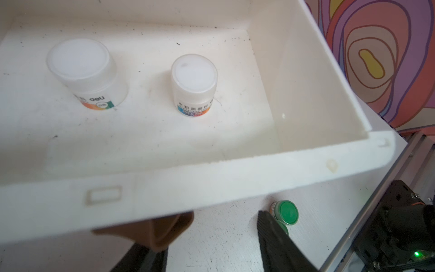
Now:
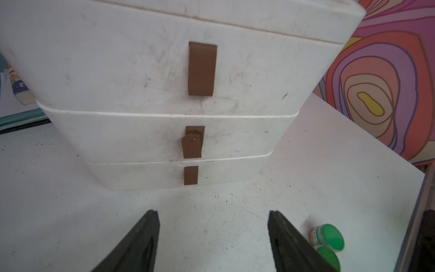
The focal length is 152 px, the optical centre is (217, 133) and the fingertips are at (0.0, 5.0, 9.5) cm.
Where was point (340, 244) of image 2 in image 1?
[294, 219]
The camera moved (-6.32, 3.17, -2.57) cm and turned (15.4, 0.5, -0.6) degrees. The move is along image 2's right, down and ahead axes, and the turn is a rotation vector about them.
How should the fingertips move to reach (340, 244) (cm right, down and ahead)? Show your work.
Match in image 1: (294, 219)
Lens distortion: small
Corrected for the turn = (294, 219) rotated by (-15.4, -0.5, 0.6) degrees = (308, 285)
Disparity in y = 285 − 244 = 41 px
Pixels from centre = 285 − 133 = 152 px
Depth = (focal length × move down − pixels from centre × move ahead) ÷ disparity = (152 × 3.17 − 152 × (-2.57)) ÷ 41 = (481.84 − (-390.64)) ÷ 41 = 872.48 ÷ 41 = 21.3 cm
Right of the camera ≈ 17.3 cm
Down from the camera ≈ 14.7 cm
From the fingertips = (right, down, depth) − fingertips = (17.3, 14.7, 21.3) − (0.0, 5.0, 9.5) = (17.3, 9.7, 11.8) cm
Would the fingertips close on that exact spot? no
